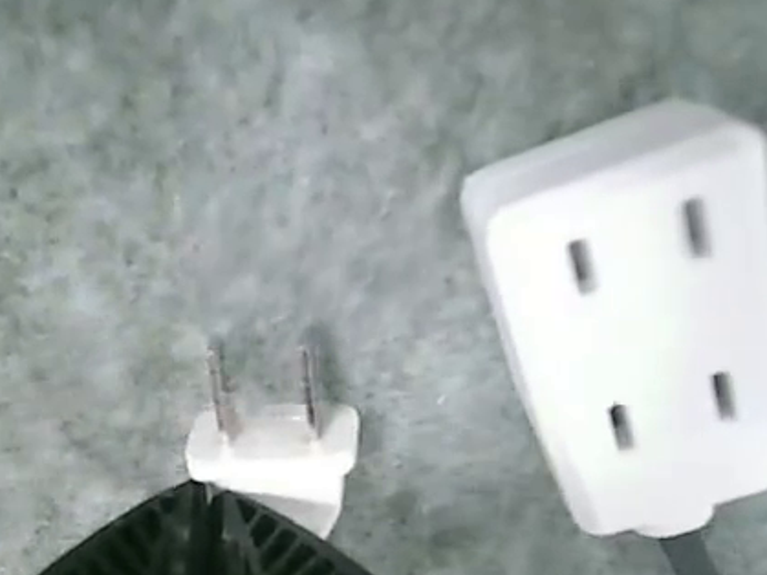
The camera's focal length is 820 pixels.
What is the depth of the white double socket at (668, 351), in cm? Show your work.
Actual size ≈ 5.0 cm
Endpoints: (598, 123), (716, 507)
Apparent size = √((716 - 598)² + (507 - 123)²) = 402 px
Depth = focal length · actual size / apparent size = 820 · 5.0 / 402 = 10.2 cm
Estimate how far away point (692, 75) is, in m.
0.098
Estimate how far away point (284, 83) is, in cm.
10.0
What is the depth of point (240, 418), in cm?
12.2
